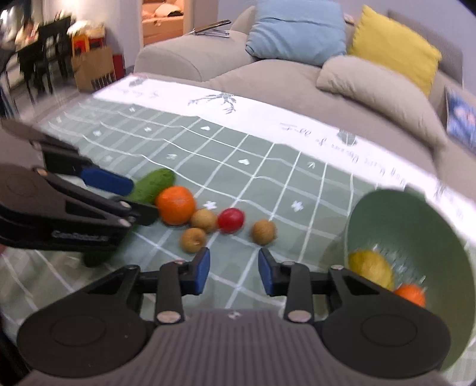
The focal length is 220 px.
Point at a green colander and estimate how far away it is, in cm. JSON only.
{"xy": [395, 224], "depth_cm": 21.6}
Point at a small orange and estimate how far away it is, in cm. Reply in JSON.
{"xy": [175, 201], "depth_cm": 22.4}
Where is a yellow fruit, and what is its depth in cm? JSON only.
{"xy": [204, 219], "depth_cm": 22.7}
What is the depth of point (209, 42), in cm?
68.1
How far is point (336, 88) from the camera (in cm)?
52.4
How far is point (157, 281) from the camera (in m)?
0.085
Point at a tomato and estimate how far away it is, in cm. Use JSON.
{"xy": [232, 217], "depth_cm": 22.8}
